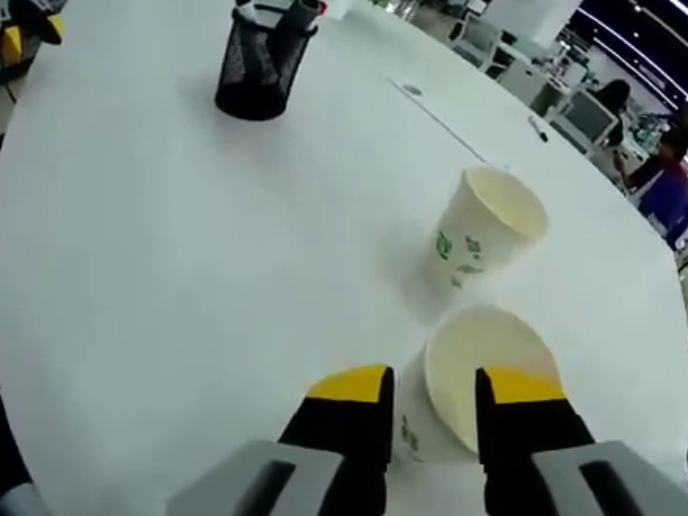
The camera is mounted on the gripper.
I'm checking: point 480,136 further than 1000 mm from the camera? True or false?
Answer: False
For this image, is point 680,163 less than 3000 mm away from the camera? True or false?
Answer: True
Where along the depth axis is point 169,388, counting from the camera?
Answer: 146 mm
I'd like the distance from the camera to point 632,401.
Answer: 224 mm
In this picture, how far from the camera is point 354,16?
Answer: 773 mm
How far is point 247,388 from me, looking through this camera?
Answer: 162 mm
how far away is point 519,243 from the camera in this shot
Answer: 183 mm
